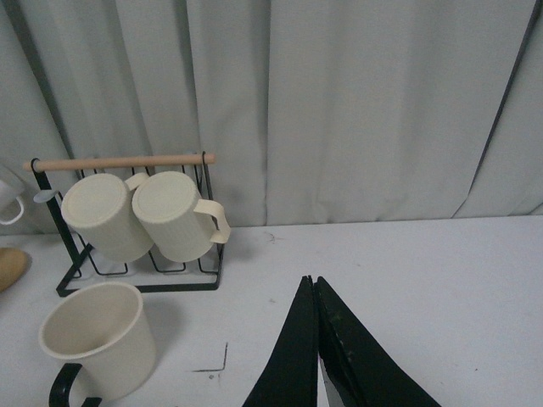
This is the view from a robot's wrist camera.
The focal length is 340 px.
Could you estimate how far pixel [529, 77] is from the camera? about 17.1 inches
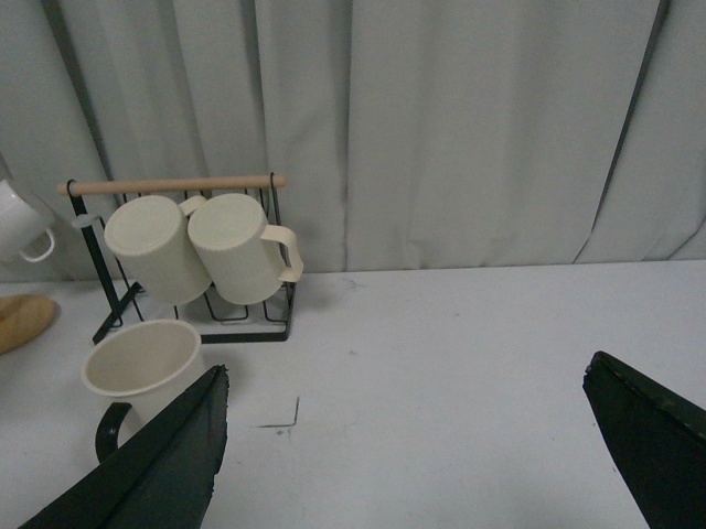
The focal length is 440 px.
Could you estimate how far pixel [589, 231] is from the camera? about 23.7 inches
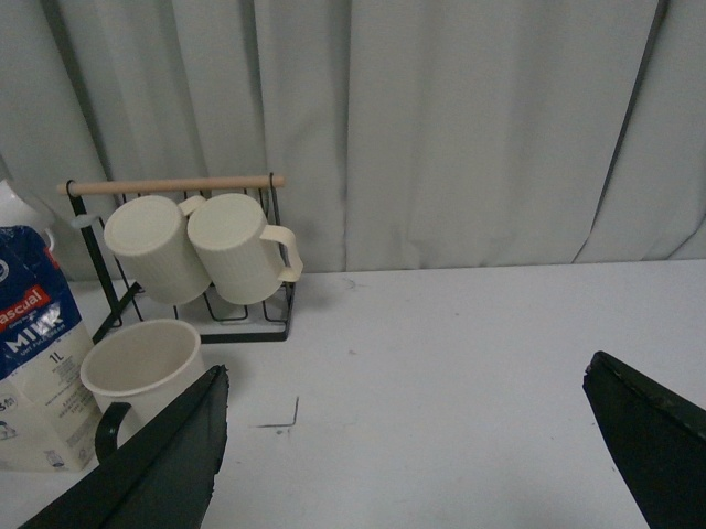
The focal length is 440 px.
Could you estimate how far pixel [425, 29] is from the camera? about 17.1 inches
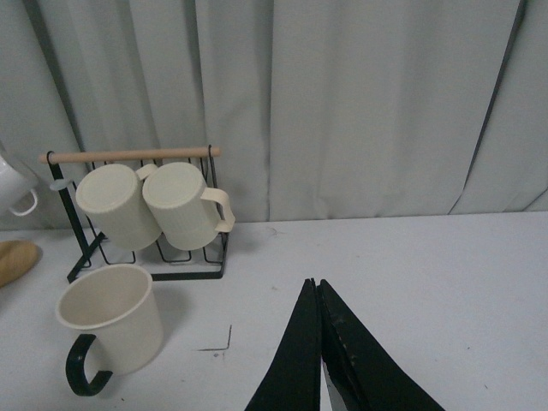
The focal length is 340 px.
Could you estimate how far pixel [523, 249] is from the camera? about 21.6 inches
